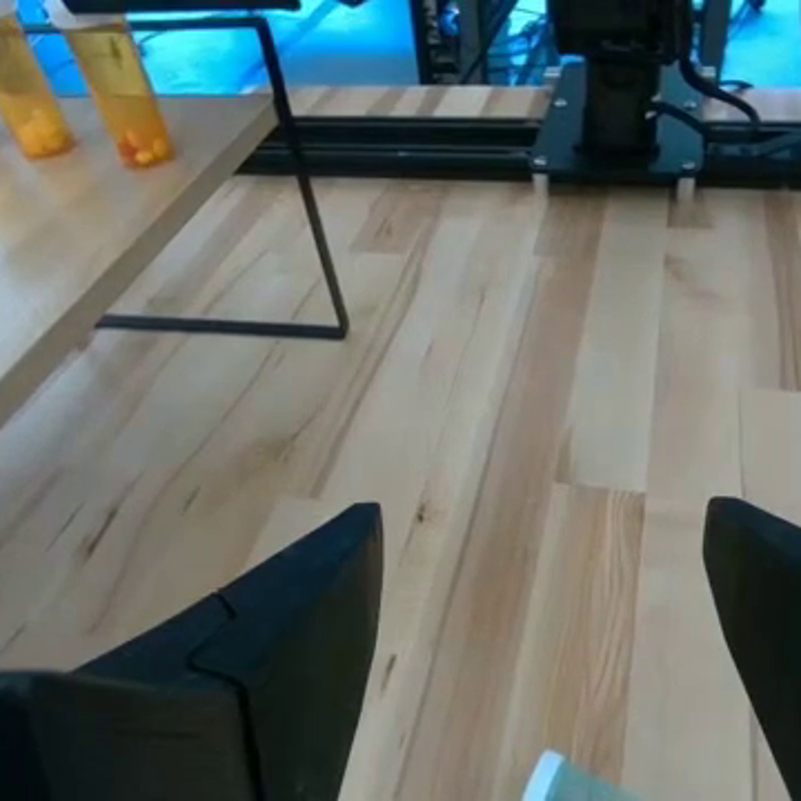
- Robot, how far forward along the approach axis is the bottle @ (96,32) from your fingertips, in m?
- ~0.203 meters.
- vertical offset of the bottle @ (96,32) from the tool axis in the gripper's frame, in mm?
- Up by 96 millimeters.
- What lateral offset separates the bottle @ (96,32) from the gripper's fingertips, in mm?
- Left by 154 millimeters.
